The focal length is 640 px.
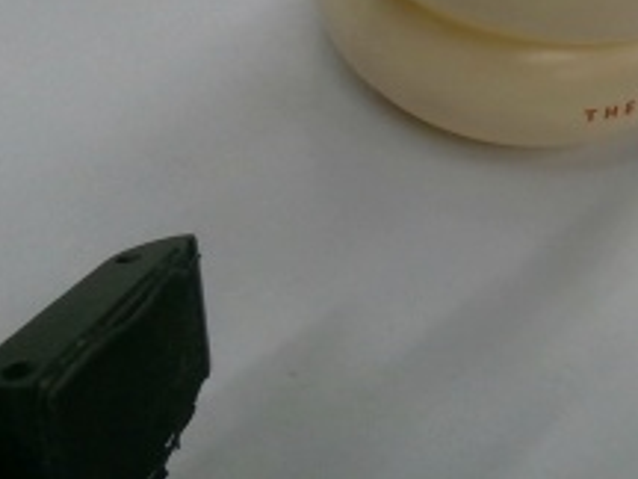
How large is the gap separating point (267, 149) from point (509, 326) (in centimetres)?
6.9

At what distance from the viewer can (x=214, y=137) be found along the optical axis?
156 mm

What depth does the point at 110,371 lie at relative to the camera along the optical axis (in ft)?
0.237

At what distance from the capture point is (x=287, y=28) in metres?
0.171

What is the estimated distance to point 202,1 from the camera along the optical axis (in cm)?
17.7

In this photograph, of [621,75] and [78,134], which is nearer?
[621,75]

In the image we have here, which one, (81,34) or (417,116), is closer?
(417,116)

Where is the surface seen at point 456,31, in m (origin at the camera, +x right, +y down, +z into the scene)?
(0.027, -0.041, 0.122)

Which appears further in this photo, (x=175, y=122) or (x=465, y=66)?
(x=175, y=122)

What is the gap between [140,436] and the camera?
3.08 inches

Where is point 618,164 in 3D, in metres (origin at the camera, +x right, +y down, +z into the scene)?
(0.072, -0.018, 0.146)

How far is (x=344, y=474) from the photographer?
0.389 feet

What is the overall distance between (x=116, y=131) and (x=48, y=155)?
0.051 ft

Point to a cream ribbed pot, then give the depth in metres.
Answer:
(559, 4), 0.102 metres

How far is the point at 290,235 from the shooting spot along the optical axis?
0.467 feet

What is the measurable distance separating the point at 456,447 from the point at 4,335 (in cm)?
9.1

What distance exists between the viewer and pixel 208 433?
12.4 cm

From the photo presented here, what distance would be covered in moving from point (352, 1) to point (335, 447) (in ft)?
0.297
